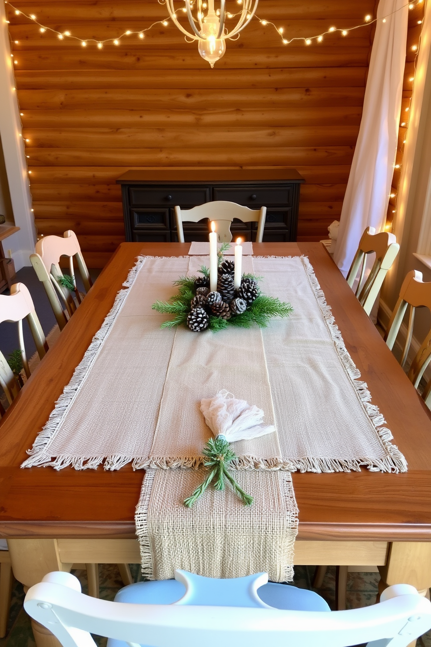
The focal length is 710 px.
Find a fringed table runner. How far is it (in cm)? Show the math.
Pixel: (172, 427)
Opposite edges: (48, 421), (379, 414)
Size in pixels = √((379 - 48)² + (421 - 414)²) = 331 px
Actual size ≈ 82.9 cm
Depth = focal length · actual size / size in pixels = 710 · 82.9 / 331 = 177.8 cm
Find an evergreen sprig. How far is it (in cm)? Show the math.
Pixel: (218, 471)
Opposite edges: (217, 489), (218, 436)
Size in pixels = √((218 - 217)² + (489 - 436)²) = 53 px
Actual size ≈ 11.7 cm
Depth = focal length · actual size / size in pixels = 710 · 11.7 / 53 = 156.7 cm
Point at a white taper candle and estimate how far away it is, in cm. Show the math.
Pixel: (213, 258)
Opposite edges: (213, 221), (213, 291)
Size in pixels = 291 - 221 = 70 px
Actual size ≈ 22.0 cm
Depth = focal length · actual size / size in pixels = 710 · 22.0 / 70 = 223.1 cm
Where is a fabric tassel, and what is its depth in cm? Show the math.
Pixel: (227, 432)
Opposite edges: (190, 507), (237, 400)
Size in pixels = √((237 - 190)² + (507 - 400)²) = 117 px
Actual size ≈ 27.6 cm
Depth = focal length · actual size / size in pixels = 710 · 27.6 / 117 = 167.5 cm
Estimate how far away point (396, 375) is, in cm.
193.3
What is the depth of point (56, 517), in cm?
147.1
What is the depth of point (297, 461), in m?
1.592
